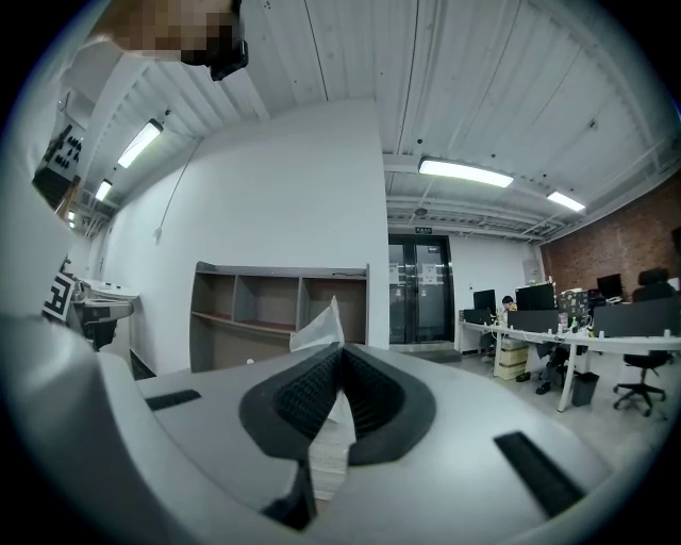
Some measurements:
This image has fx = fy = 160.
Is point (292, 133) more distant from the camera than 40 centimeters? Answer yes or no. Yes.
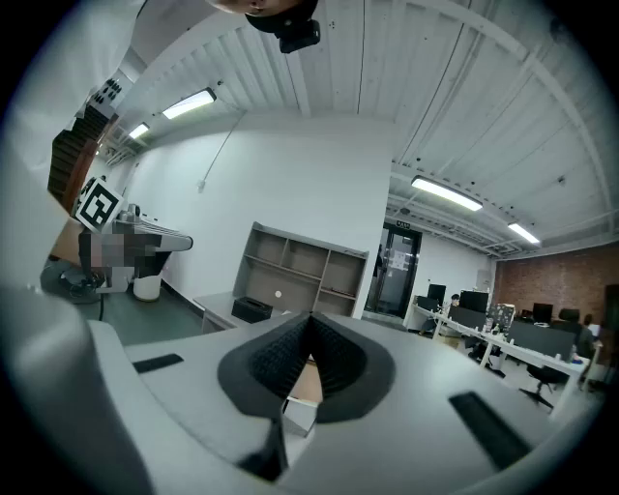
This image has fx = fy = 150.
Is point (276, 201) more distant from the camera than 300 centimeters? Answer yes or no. No.
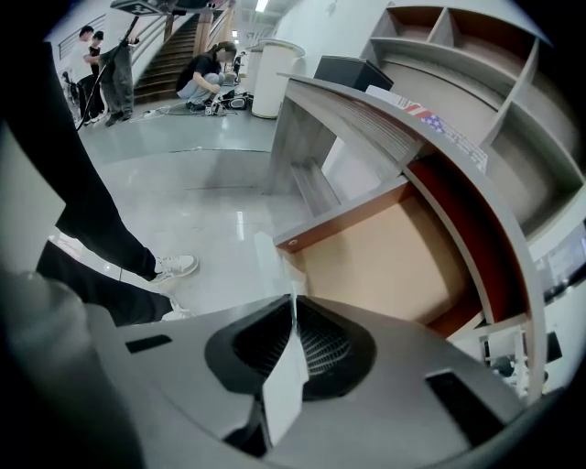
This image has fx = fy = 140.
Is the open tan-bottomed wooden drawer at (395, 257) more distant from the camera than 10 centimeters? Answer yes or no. Yes.
